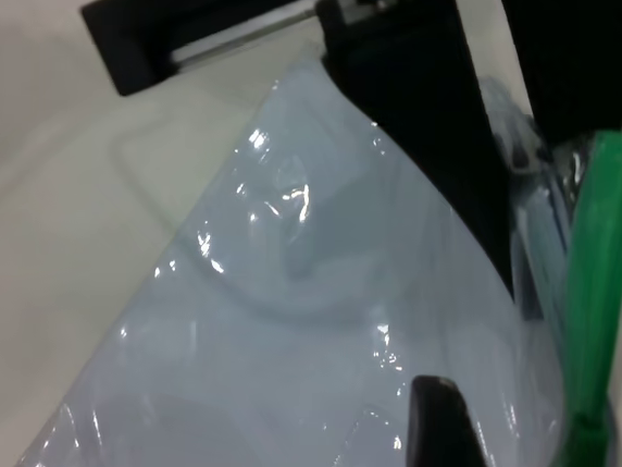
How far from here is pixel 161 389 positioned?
0.259 metres

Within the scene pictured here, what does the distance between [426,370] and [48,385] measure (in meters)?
0.149

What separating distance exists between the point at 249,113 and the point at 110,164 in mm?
66

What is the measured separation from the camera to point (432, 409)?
109 mm

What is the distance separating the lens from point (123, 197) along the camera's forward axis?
0.937 feet

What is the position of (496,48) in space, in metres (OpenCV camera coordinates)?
(0.075, -0.075, 0.272)

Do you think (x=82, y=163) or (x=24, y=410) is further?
(x=82, y=163)

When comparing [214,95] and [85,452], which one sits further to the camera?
[214,95]

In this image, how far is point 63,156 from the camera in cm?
30.3

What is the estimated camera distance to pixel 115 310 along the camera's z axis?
0.271 metres

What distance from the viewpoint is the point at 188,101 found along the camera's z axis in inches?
11.68

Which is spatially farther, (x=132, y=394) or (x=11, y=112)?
(x=11, y=112)

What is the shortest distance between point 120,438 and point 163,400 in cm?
2.2

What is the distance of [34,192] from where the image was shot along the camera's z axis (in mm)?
299

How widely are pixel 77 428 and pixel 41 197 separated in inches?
4.13

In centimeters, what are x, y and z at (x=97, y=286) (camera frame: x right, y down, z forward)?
(-8.9, 2.2, 27.3)

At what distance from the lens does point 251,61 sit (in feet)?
0.983

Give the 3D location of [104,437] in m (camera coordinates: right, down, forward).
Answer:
(-0.080, 0.079, 0.257)

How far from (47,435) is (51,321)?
0.046 metres

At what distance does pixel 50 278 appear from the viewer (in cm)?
28.1
